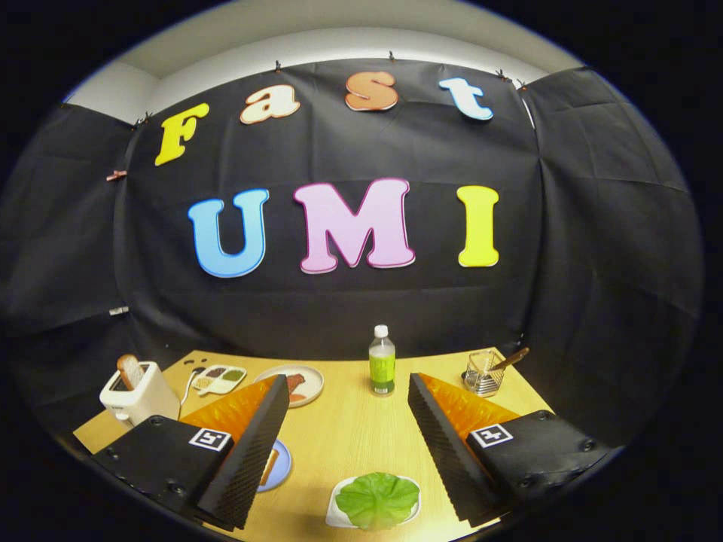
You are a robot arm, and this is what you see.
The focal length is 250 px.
Q1. From the camera, how far is the point at (437, 173)? (in centimeters) Round it. Return JSON.
A1. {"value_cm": 75}

Q2. What distance separates the worktop at (344, 429) from the camera? (in centimeters) Round it. Return JSON.
A2. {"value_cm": 41}

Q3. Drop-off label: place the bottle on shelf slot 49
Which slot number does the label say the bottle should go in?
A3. The label says the bottle should go in slot 49.

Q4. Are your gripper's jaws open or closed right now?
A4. They are open

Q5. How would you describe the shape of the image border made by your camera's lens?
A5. Rounded, with dark corners

Q6. need distance the point at (480, 121) to the worktop at (344, 429)
(in centimeters) Round it. Return JSON.
A6. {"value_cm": 123}

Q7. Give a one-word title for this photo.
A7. Tabletop

Q8. camera distance: the point at (357, 418) less than the point at (197, 430)? Return JSON.
A8. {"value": false}

